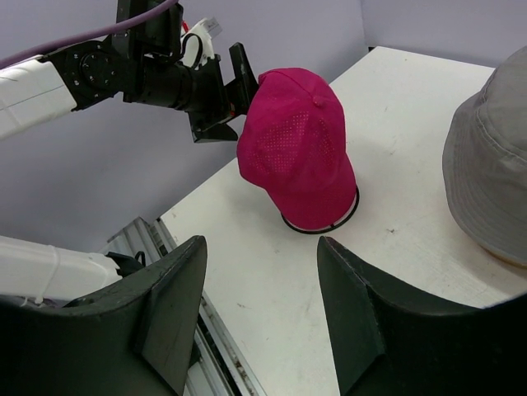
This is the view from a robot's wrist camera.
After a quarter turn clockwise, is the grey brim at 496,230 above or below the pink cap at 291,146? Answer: below
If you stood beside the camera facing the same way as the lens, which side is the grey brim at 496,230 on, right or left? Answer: right
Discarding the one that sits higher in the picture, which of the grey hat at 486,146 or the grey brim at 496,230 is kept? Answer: the grey brim
